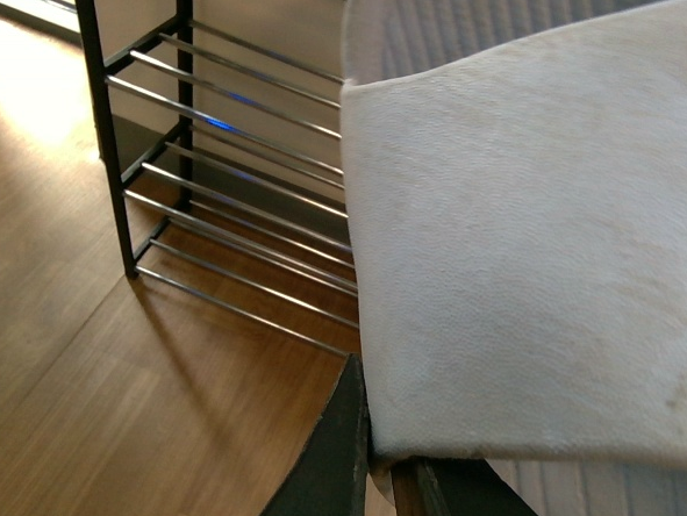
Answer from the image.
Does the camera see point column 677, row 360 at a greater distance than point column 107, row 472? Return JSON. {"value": false}
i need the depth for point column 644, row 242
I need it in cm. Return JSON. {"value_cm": 6.3}
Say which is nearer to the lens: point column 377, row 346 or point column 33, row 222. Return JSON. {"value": "point column 377, row 346"}
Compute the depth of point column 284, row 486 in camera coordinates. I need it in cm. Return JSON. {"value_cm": 6.2}
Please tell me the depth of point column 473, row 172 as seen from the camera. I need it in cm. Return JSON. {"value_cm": 7.3}
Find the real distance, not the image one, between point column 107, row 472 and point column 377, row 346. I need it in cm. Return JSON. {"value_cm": 58.8}
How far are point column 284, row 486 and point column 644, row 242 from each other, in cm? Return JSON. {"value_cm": 6.0}
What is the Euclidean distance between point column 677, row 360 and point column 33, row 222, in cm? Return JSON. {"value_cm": 85.5}
